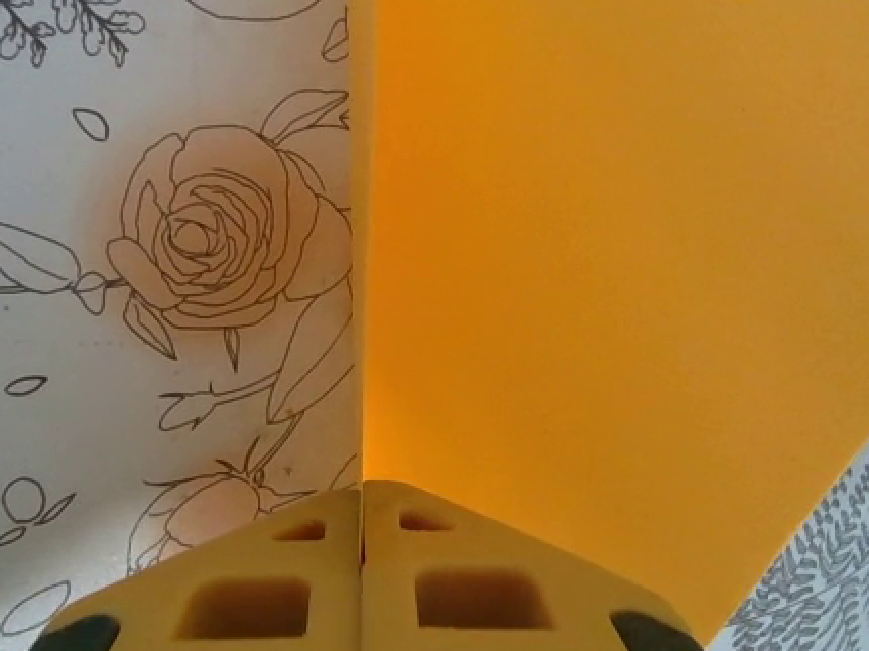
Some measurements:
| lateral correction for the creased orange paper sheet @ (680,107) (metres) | right: 0.040 |
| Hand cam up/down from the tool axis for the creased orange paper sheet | up |
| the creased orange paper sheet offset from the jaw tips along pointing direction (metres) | 0.027 |
